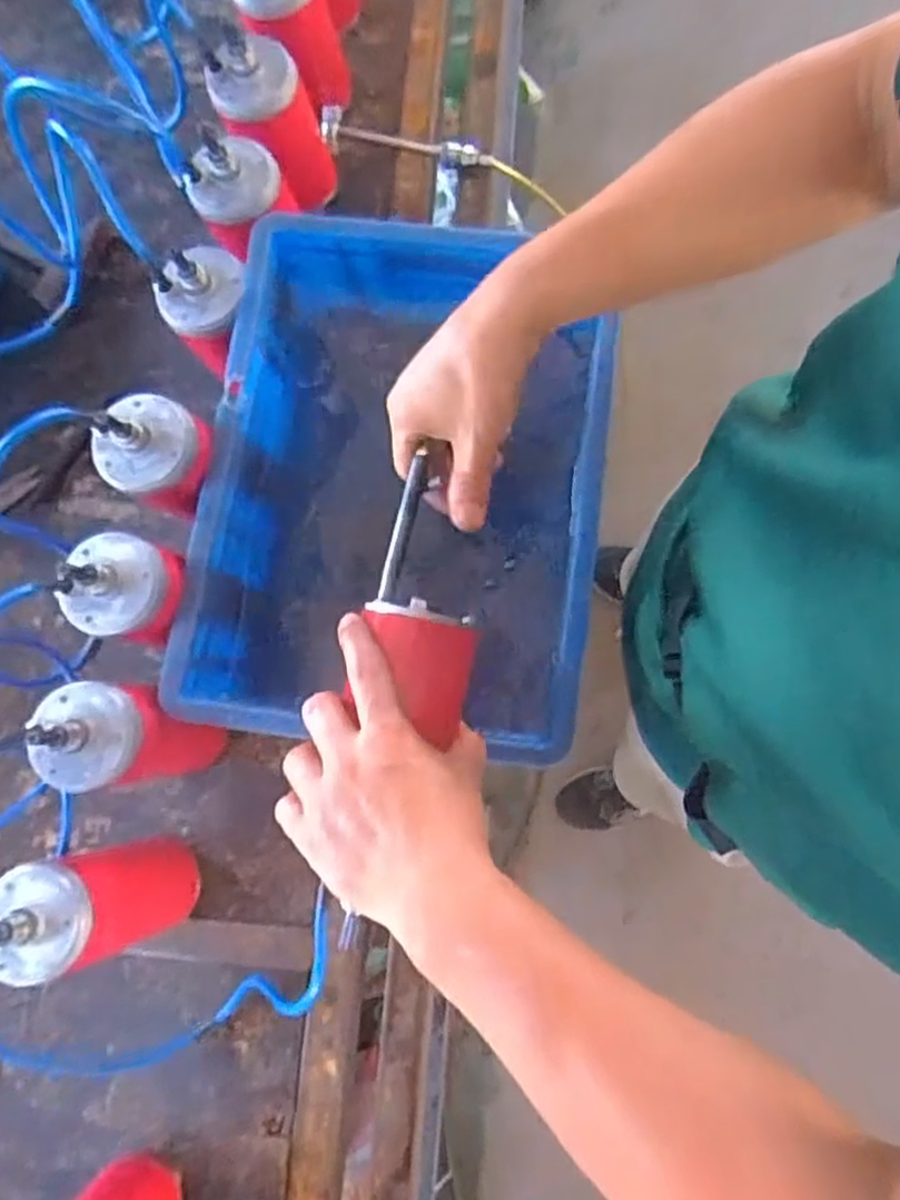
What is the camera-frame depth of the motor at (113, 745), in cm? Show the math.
Opposite edges: (29, 765), (222, 729)
Real span parallel to the image plane ≈ 15.4 cm
Span in the image = sqrt((222 - 29)^2 + (765 - 729)^2) = 196 px
Focal length ≈ 760 px
Depth = focal length * real span / span in the image = 760 * 15.4 / 196 = 59.7 cm
